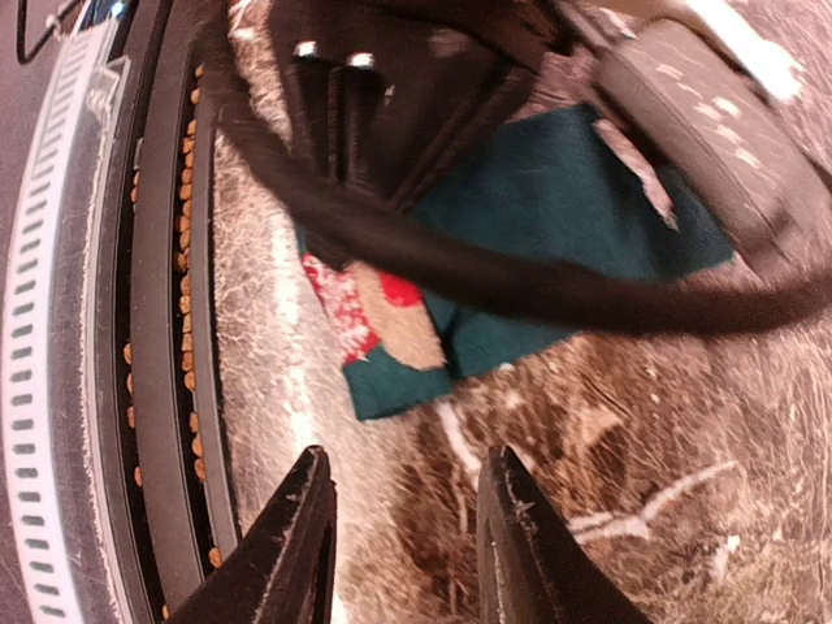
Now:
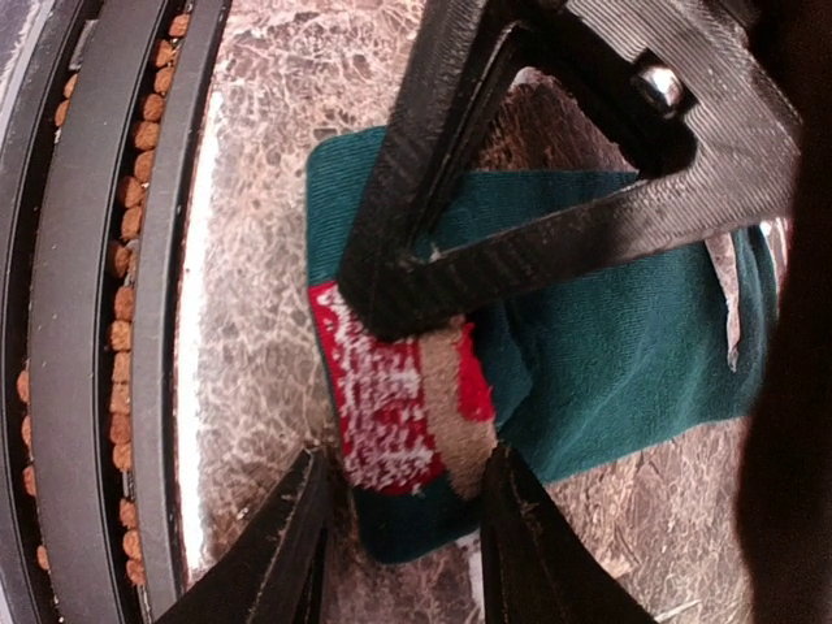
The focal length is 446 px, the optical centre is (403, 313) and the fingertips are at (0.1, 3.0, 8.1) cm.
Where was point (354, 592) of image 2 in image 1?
[349, 448]
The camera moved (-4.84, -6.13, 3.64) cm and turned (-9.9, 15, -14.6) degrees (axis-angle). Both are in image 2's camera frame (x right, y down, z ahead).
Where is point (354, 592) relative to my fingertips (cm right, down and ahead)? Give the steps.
Same point in image 1: (349, 448)
Lens distortion: too large to triangulate
Estimated depth ≈ 9.8 cm
Right of the camera ≈ -1.3 cm
Down from the camera ≈ 7.1 cm
Offset = (right, down, depth) − fingertips = (-1.3, 7.1, 9.8) − (0.1, 3.0, 8.1) = (-1.4, 4.1, 1.7) cm
Between the fingers? no
